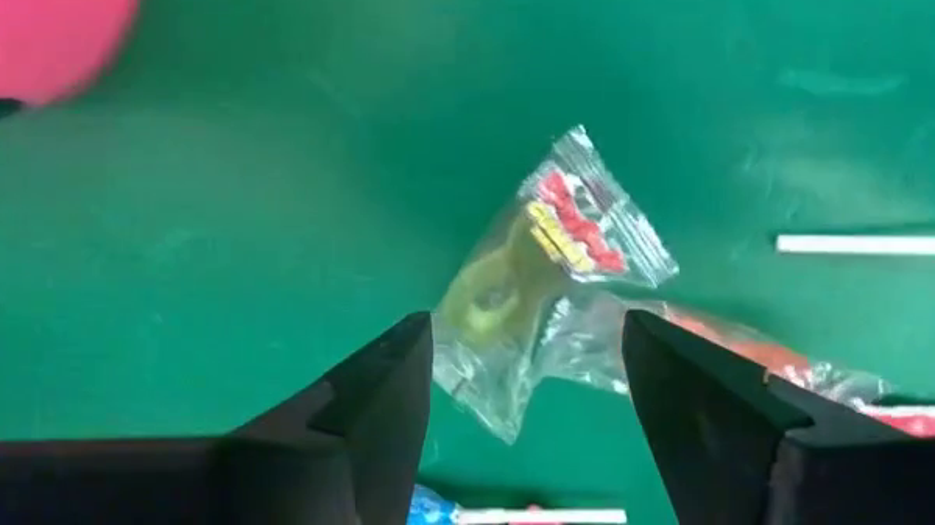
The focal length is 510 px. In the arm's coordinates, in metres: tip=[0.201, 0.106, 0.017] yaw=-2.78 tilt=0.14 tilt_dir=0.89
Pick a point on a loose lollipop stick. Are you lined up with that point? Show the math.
Loose lollipop stick: pixel (876, 245)
Where the gripper would land: (540, 280)
Offset right in the image: about 0.080 m
Offset up in the image: about 0.014 m
Image right, in the arm's axes = (cos(yaw), sin(yaw)) = (cos(-2.78), sin(-2.78)) = (-0.935, -0.354)
Image up, in the arm's axes = (-sin(yaw), cos(yaw)) = (0.354, -0.935)
Move = offset right * image right + offset up * image up = 0.080 * (-0.935, -0.354) + 0.014 * (0.354, -0.935) = (-0.070, -0.041) m
New position = tip + move = (0.201, 0.106) + (-0.070, -0.041) = (0.131, 0.065) m
Length of the move = sqrt((-0.070)^2 + (-0.041)^2) = 0.081 m
Lined up (within 0.02 m)? 0.081 >= 0.02, so no
